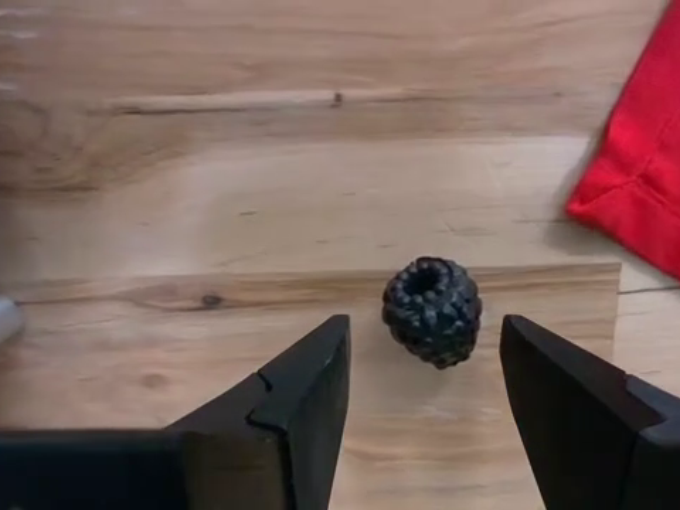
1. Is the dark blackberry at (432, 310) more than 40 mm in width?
Nope
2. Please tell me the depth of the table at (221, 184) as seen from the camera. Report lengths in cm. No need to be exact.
Estimated at 11 cm.
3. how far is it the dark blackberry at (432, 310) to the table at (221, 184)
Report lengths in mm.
About 60 mm.
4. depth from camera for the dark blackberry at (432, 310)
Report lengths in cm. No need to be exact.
Somewhere near 10 cm.
